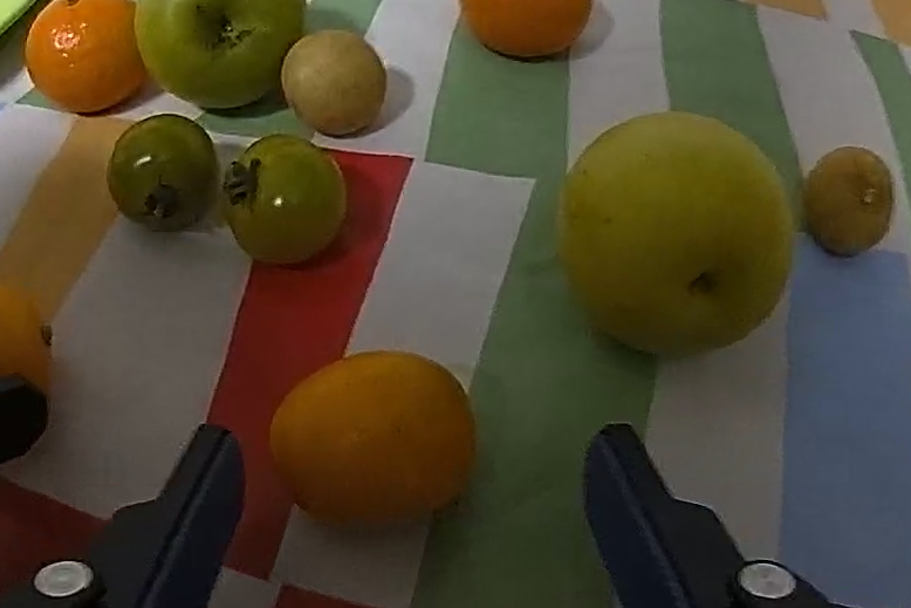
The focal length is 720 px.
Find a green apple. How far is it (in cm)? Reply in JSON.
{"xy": [672, 206], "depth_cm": 12.3}
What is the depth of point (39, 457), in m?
0.135
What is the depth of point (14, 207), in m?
0.181
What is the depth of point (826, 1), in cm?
24.7
